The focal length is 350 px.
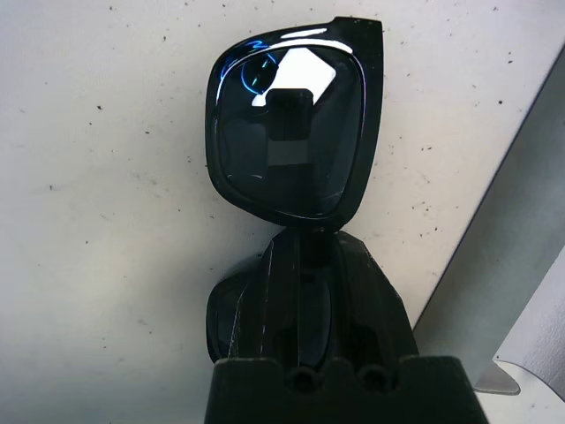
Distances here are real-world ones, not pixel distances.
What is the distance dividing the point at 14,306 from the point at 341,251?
0.124m

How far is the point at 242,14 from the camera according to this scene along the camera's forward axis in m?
0.105

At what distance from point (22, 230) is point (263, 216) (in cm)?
8.4

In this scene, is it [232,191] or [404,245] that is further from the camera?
[404,245]

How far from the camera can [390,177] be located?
0.441ft

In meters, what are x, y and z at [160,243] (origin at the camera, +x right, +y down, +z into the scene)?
(-0.045, 0.012, 0.129)

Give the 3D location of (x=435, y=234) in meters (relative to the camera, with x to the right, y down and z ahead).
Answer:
(0.066, 0.010, 0.147)

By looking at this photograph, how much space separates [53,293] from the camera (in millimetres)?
130

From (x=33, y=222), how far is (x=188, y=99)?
0.226 feet

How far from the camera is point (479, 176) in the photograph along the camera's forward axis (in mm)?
140

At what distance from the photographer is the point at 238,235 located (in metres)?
0.133

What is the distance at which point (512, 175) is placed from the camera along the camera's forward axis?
5.11 inches

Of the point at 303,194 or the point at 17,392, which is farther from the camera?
the point at 17,392

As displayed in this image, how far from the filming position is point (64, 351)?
0.460 ft

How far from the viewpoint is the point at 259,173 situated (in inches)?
4.41

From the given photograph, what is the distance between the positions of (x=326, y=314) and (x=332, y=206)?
41mm

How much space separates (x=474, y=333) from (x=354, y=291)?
3.18 inches

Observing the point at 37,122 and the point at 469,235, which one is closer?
the point at 37,122

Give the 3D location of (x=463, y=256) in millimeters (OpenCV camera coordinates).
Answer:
(75, 19, 140)

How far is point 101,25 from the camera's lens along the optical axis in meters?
0.100
